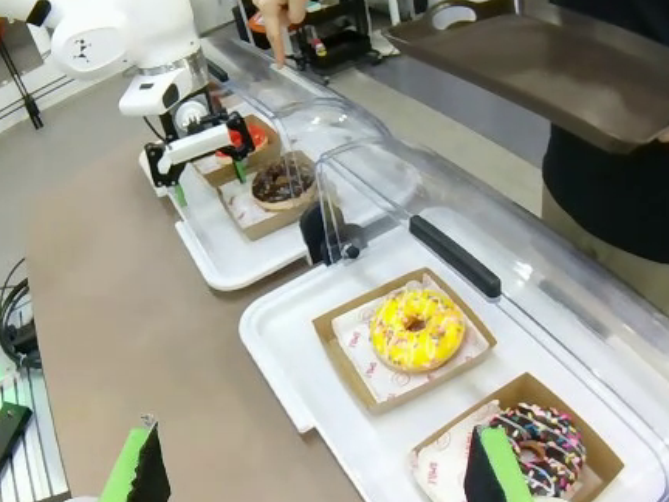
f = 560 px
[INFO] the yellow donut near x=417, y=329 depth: 21.9 inches
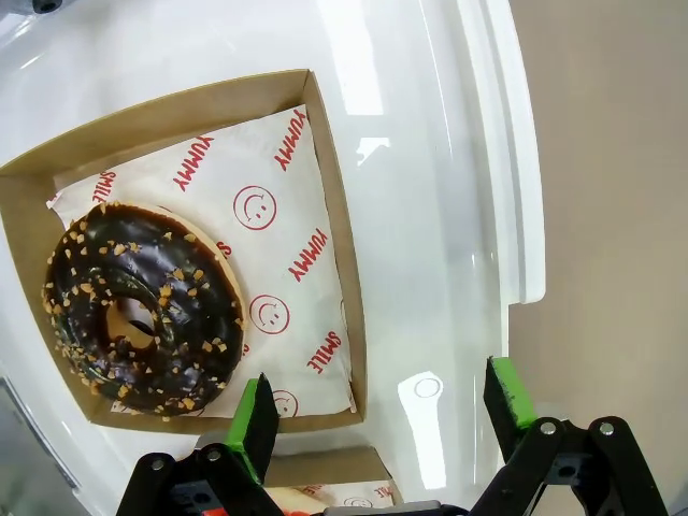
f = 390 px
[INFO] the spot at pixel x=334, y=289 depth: 6.3 inches
